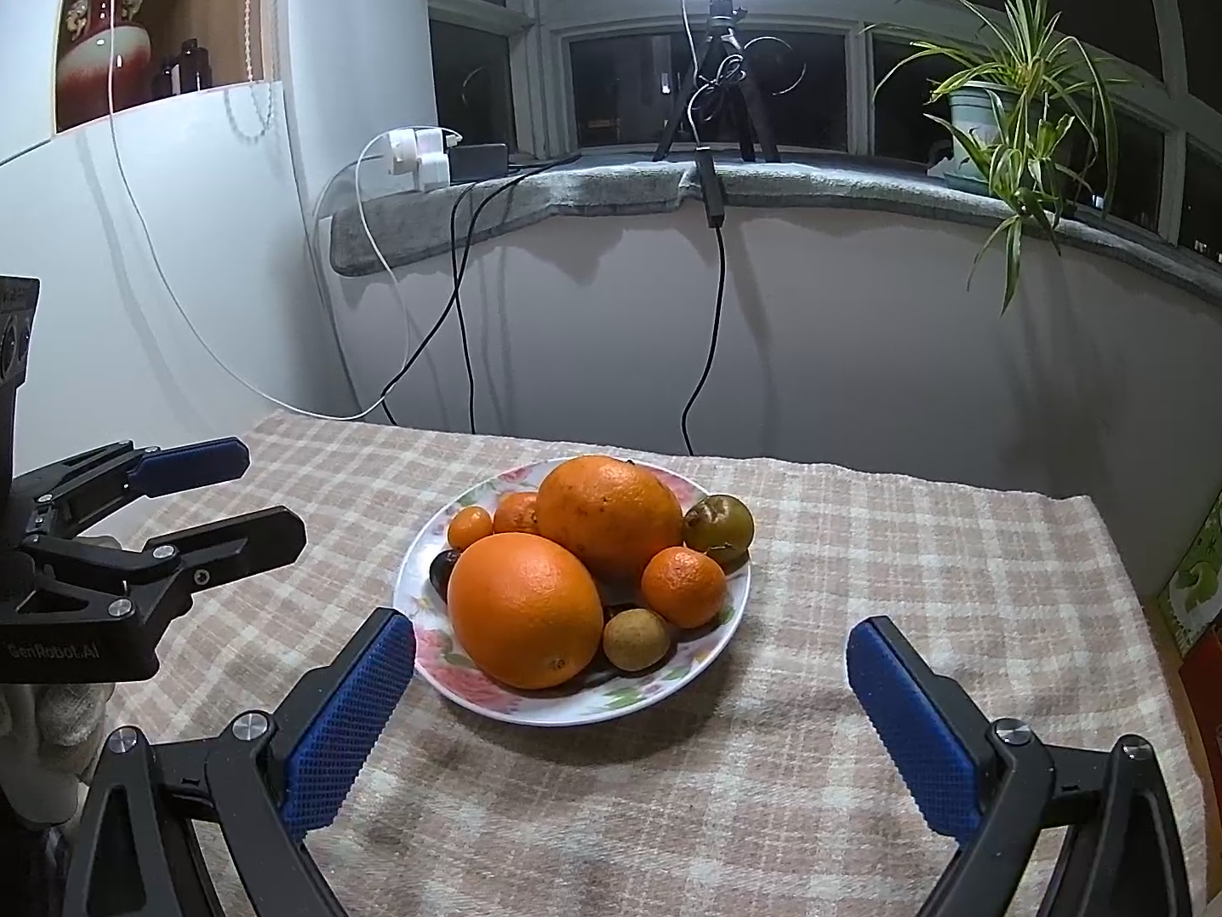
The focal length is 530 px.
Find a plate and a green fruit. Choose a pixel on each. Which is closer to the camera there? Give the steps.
Plate: pixel (602, 693), depth ~ 20.2 cm
Green fruit: pixel (720, 527), depth ~ 23.6 cm
Compare the depths: 20.2 < 23.6
Answer: plate
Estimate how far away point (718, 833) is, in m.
0.16
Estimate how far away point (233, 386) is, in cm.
45.9
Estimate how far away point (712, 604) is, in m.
0.21
